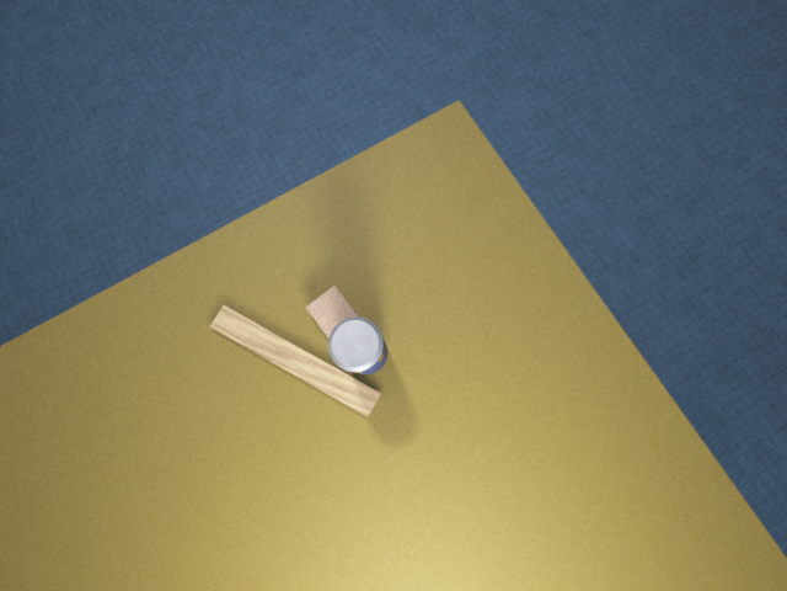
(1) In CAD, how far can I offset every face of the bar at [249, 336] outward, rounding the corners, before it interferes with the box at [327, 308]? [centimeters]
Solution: 2.4
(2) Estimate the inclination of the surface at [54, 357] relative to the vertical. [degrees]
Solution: 90
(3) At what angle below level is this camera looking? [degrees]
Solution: 78
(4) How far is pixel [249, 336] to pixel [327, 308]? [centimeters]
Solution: 10.9
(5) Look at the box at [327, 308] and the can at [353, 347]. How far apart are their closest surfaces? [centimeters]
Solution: 0.5
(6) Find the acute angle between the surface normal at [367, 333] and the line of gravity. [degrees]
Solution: 1
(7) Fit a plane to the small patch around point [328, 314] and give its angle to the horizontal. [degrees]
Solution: 0
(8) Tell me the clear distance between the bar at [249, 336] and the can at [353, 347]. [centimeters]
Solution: 0.8
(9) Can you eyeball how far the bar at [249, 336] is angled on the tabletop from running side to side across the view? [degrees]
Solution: 28
